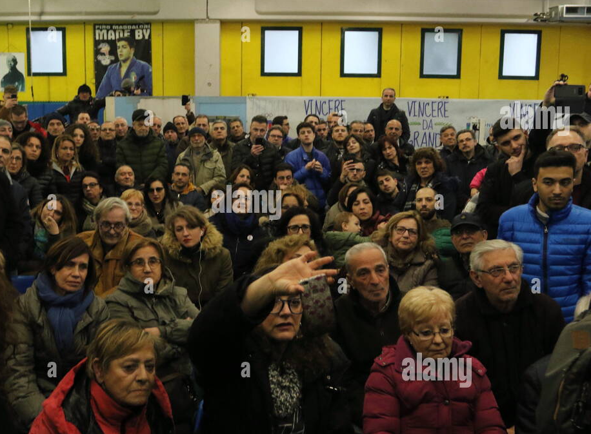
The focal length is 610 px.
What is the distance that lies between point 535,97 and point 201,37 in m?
7.73

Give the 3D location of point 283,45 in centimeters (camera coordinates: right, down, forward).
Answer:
(-28, -389, 1403)

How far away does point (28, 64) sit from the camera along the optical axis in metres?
13.9

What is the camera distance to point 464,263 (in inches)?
146

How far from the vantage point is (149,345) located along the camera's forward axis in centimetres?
220

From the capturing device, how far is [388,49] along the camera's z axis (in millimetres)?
14246

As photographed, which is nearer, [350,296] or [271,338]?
[271,338]

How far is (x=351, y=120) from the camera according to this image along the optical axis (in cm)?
1063

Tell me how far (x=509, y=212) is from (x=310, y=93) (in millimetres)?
11055

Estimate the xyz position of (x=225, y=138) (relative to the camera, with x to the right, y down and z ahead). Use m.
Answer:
(-0.89, -0.99, 7.77)

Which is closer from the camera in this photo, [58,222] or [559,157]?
[559,157]

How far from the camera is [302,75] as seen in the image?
1420 centimetres

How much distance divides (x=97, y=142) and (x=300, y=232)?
418 cm

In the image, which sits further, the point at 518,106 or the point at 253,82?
the point at 253,82

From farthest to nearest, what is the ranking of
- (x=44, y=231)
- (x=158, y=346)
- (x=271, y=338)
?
(x=44, y=231), (x=158, y=346), (x=271, y=338)

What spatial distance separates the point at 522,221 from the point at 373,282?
1035 mm

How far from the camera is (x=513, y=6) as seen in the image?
45.9 ft

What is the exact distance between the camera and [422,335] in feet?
7.88

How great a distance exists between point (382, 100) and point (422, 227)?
21.1 ft

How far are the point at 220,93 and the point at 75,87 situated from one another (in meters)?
3.45

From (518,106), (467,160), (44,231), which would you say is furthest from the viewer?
(518,106)

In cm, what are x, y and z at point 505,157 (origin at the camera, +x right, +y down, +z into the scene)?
(156, -44, 473)

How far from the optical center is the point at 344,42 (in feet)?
46.5
